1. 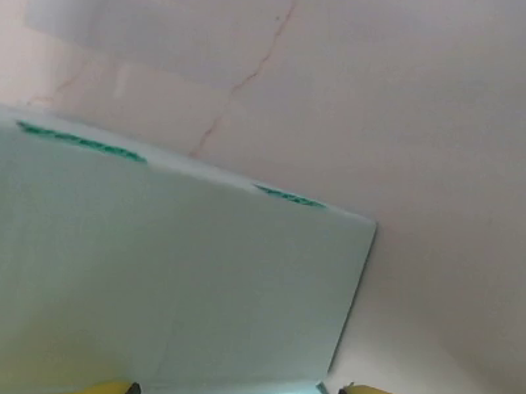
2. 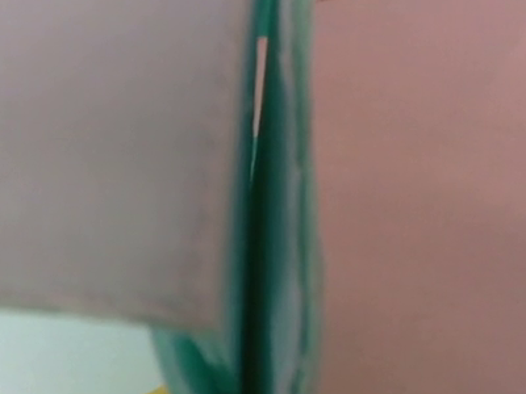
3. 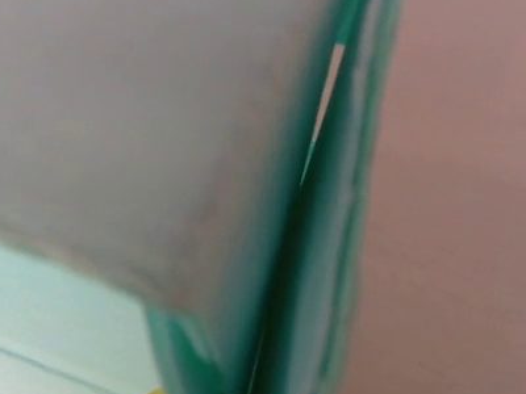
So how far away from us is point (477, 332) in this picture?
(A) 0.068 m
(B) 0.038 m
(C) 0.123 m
(C)
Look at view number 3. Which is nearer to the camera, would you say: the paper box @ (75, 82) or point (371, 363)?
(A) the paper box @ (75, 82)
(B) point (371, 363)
(B)
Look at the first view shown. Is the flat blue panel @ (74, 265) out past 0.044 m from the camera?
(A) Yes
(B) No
(A)
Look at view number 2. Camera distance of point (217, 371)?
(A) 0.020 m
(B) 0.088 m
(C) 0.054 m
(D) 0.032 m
(B)
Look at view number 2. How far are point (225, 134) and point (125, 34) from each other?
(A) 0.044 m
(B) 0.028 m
(A)
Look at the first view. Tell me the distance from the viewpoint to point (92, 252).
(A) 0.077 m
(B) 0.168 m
(A)
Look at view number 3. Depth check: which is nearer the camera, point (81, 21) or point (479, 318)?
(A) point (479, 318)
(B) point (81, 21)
(A)
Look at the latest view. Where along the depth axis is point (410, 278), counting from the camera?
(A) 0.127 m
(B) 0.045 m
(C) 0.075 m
(A)
